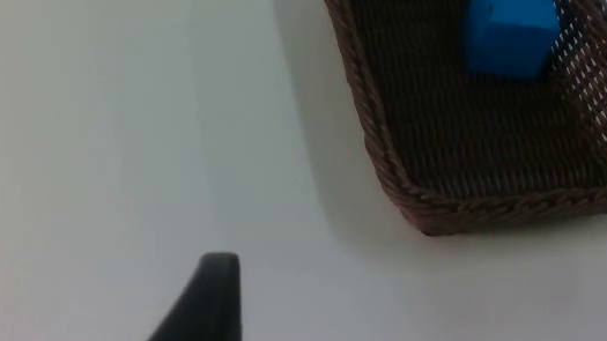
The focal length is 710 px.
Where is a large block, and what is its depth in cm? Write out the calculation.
Pixel: (509, 26)
Opposite edges: (465, 20), (559, 34)
Apparent span = sqrt((559 - 465)**2 + (34 - 20)**2) = 95 px
Physical span ~ 6.8 cm
Depth = focal length * physical span / apparent span = 710 * 6.8 / 95 = 50.8 cm
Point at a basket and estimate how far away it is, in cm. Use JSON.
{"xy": [347, 62], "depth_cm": 45.6}
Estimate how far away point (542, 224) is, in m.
0.457
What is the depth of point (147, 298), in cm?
41.9
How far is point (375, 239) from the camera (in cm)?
44.7
